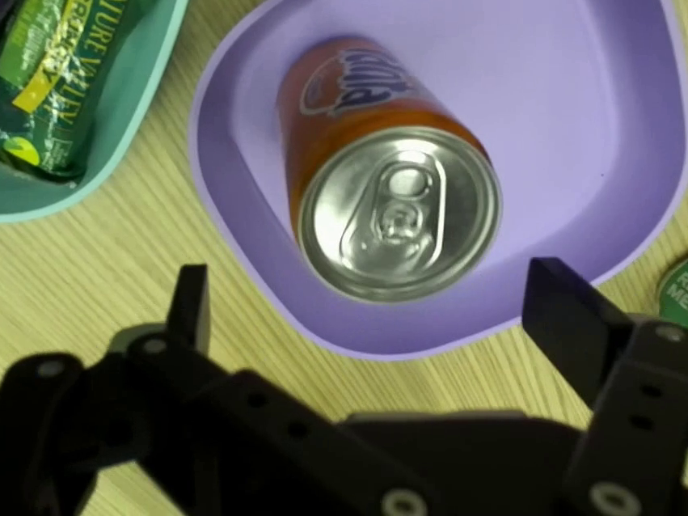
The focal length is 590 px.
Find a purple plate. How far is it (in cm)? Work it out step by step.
Location: (526, 17)
Endpoints: (212, 216), (680, 39)
Span in pixels = sqrt((680 - 212)**2 + (216 - 39)**2) = 500 px
Physical span ~ 18.5 cm
Distance from the camera = focal length * physical span / span in pixels = 590 * 18.5 / 500 = 21.8 cm
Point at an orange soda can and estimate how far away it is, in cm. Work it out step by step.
Location: (393, 185)
Endpoints: (301, 249), (441, 106)
Span in pixels = sqrt((441 - 301)**2 + (249 - 106)**2) = 200 px
Physical span ~ 4.9 cm
Distance from the camera = focal length * physical span / span in pixels = 590 * 4.9 / 200 = 14.5 cm
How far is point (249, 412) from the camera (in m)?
0.086
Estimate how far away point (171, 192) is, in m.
0.270
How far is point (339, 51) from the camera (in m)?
0.213
